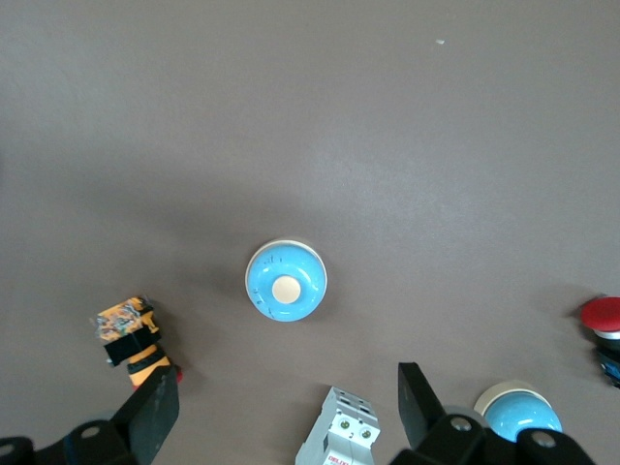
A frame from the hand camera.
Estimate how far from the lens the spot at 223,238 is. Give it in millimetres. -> 301 millimetres
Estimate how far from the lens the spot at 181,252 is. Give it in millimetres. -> 301 millimetres
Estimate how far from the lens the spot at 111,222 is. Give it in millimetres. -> 298 millimetres
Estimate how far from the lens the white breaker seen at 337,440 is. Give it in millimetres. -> 268 millimetres
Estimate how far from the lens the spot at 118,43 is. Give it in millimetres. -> 285 millimetres
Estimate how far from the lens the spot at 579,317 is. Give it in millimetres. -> 311 millimetres
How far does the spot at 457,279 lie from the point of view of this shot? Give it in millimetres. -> 307 millimetres
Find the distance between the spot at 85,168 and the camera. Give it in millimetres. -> 294 millimetres
